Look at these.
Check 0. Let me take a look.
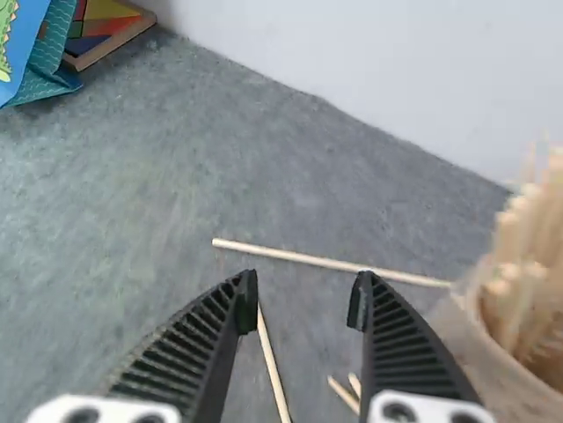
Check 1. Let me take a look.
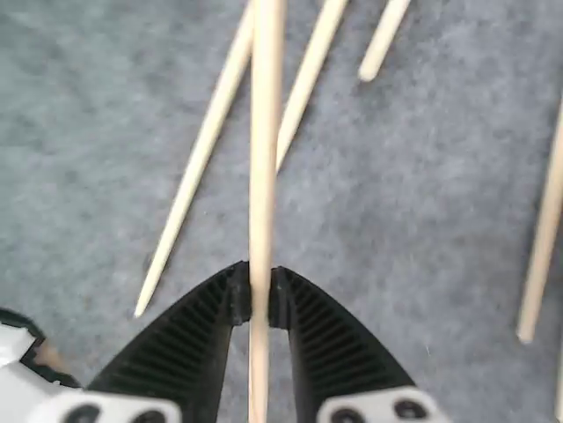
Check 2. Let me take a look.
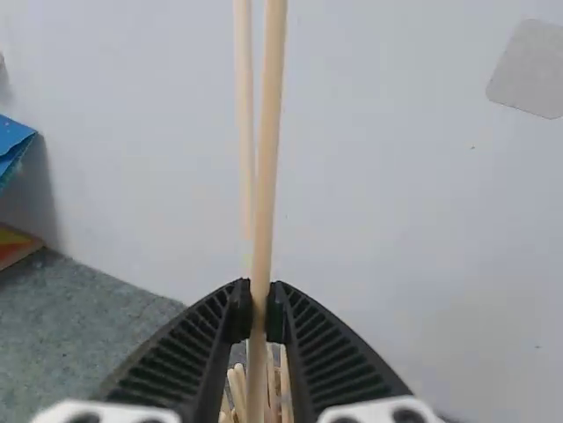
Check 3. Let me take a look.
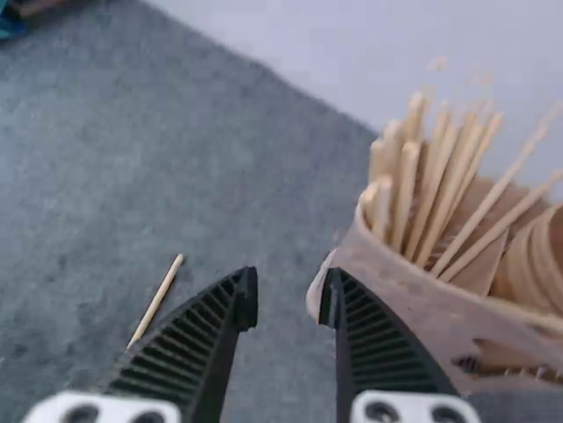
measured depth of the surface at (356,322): 4.1 inches.
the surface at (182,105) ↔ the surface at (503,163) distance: 12.1 inches.
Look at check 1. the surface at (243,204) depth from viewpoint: 6.4 inches.
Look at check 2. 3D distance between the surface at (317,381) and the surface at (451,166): 10.9 inches.
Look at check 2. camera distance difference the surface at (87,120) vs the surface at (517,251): 4.4 inches.
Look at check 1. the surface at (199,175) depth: 6.1 inches.
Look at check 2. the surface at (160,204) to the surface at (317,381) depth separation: 14.7 inches.
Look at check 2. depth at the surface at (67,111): 17.8 inches.
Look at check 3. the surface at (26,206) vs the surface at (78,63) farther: The surface at (78,63).
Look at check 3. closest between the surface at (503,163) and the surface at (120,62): The surface at (503,163).
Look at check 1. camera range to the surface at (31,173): 6.5 inches.
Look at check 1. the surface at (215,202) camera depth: 6.4 inches.
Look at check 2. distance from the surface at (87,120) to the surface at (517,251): 17.8 inches.
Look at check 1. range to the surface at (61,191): 6.7 inches.
